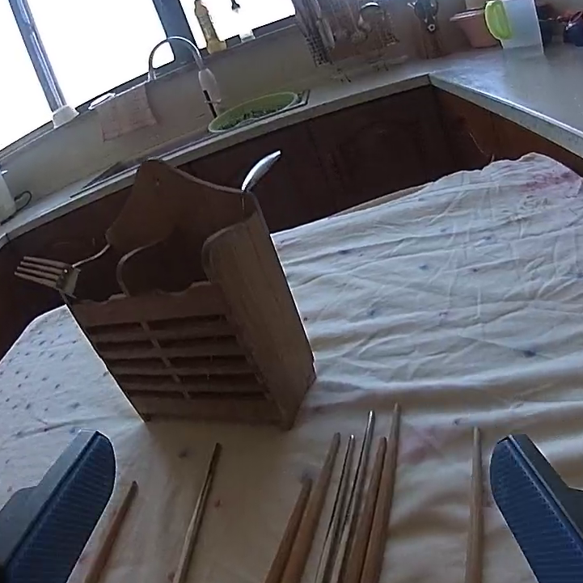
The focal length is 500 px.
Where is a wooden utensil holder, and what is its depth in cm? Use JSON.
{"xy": [187, 309], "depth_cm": 29.5}
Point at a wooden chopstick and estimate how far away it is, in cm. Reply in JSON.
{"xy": [200, 506], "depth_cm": 28.4}
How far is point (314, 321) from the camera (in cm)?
43.1
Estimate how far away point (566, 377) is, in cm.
27.0
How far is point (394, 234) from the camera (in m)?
0.524
